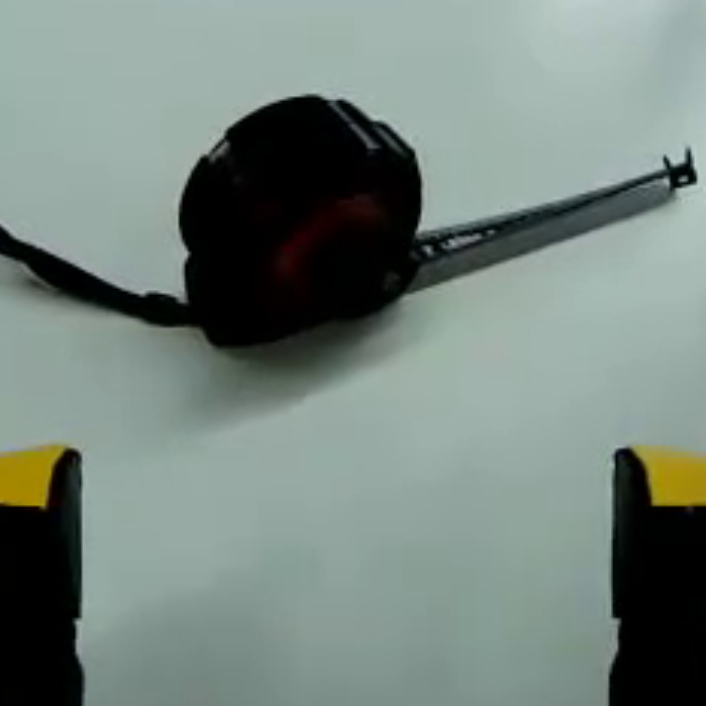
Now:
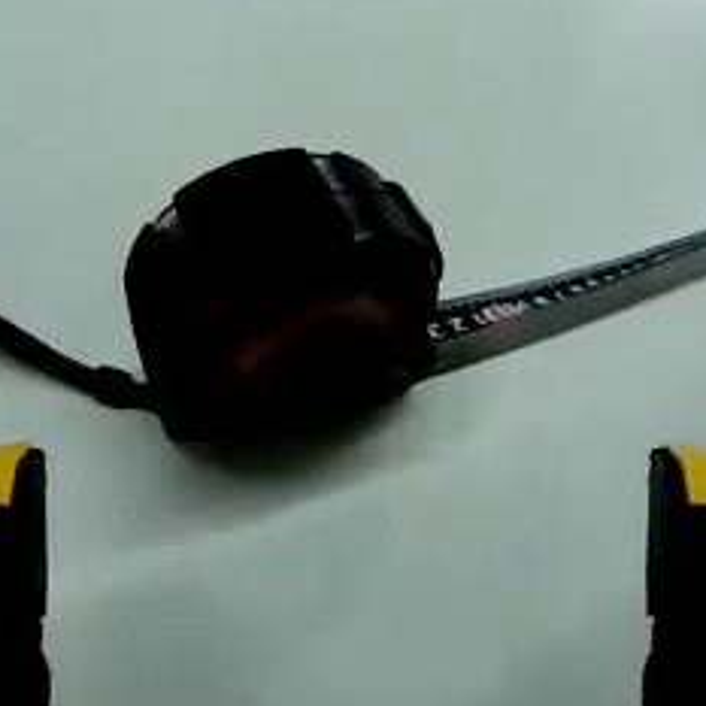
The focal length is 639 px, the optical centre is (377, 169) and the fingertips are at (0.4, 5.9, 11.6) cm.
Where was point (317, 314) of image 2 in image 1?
[342, 213]
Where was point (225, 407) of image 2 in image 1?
[261, 312]
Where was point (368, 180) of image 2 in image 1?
[366, 118]
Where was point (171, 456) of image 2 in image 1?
[212, 358]
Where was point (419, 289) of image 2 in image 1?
[410, 209]
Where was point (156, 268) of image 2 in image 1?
[208, 196]
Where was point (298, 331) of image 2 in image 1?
[326, 236]
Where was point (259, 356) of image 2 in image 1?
[293, 257]
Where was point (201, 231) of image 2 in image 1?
[247, 160]
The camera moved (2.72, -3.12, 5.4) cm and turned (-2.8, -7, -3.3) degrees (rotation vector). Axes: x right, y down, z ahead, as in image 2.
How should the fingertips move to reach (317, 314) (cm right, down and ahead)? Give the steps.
Same point in image 1: (342, 213)
Lens distortion: small
Corrected for the turn = (342, 213) rotated by (2.8, 7, 3.3) degrees = (419, 182)
Disparity in y = 182 - 314 = -132 px
Pixels from centre = 182 - 169 = 13 px
Depth = (focal length * move down - pixels from centre * move ahead) / disparity = (639 * (-3.12) - 13 * 5.4) / (-132) = (-1993.68 - 70.2) / (-132) = -2063.88 / (-132) = 15.6 cm
Right of the camera = (x - centre x) * depth / focal length = (317 - 377) * 15.6 / 639 = -1.5 cm
Down from the camera = (y - centre y) * depth / focal length = (314 - 169) * 15.6 / 639 = 3.5 cm
From the fingertips = (right, down, depth) - fingertips = (-1.5, 3.5, 15.6) - (0.4, 5.9, 11.6) = (-1.9, -2.4, 4.0) cm
Between the fingers? no
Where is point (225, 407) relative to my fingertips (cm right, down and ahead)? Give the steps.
Same point in image 1: (261, 312)
Lens distortion: too large to triangulate
Depth: about 16.0 cm
Right of the camera: about -4.1 cm
Down from the camera: about 6.4 cm
From the fingertips = (right, down, depth) - fingertips = (-4.1, 6.4, 16.0) - (0.4, 5.9, 11.6) = (-4.5, 0.5, 4.4) cm
Between the fingers? no
